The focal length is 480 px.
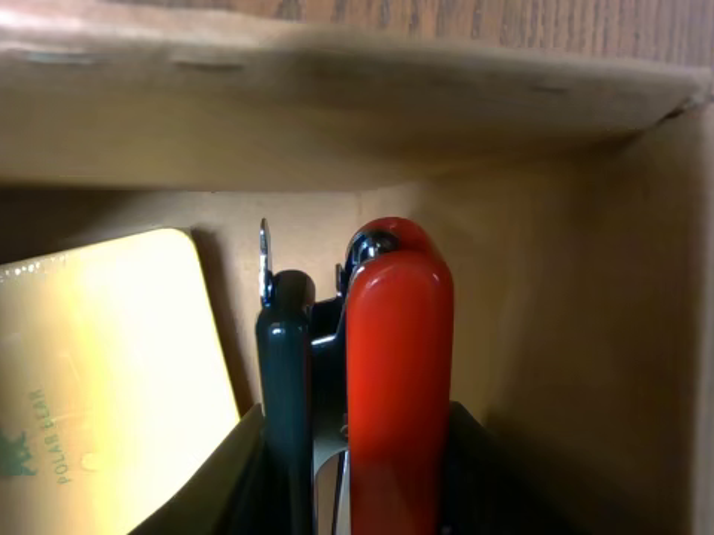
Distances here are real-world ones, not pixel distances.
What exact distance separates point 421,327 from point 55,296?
0.286ft

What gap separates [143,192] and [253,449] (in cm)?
7.6

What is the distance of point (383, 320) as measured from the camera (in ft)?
0.206

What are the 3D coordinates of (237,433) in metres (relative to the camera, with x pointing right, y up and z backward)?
(-0.020, -0.028, -0.080)

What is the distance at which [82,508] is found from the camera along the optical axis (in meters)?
0.109

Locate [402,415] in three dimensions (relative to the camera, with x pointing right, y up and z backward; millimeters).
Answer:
(6, -21, -67)

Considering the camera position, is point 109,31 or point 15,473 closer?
point 109,31

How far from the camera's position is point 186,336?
0.116 meters

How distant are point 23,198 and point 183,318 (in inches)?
1.83

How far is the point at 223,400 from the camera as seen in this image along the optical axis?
121 mm

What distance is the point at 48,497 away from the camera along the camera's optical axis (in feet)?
0.348

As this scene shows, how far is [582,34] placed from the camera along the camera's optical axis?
0.166m

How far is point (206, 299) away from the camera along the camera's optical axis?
119mm

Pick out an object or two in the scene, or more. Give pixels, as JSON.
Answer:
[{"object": "box wall", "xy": [592, 297]}]

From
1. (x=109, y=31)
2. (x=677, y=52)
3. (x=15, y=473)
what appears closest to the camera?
(x=109, y=31)

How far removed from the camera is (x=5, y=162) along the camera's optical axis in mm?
74

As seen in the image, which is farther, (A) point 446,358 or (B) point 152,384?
(B) point 152,384

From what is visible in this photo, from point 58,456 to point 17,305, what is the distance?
35 millimetres
